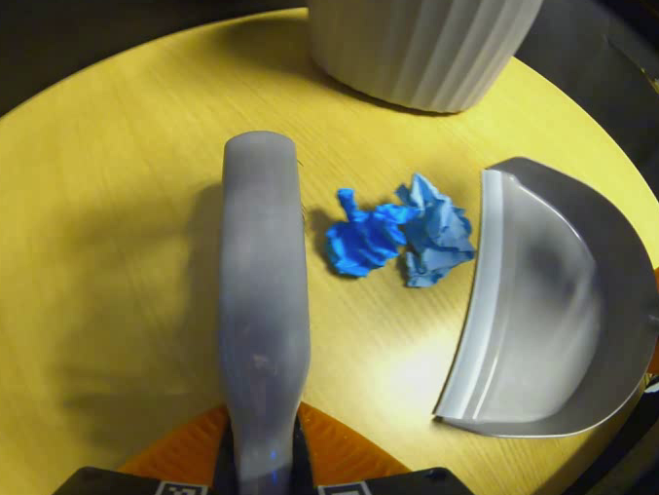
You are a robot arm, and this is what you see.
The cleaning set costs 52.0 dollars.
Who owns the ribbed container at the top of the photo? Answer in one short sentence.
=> The photo doesn't show who owns it, so I can't tell.
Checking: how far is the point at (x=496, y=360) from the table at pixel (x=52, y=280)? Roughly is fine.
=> 300 millimetres
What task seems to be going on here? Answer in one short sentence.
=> Crumpled blue scraps seem to be getting swept into a dustpan.
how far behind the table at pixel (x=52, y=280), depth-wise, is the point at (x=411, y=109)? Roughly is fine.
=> 101 millimetres
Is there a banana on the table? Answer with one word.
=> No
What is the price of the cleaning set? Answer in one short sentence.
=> The cleaning set costs 52.0 dollars.
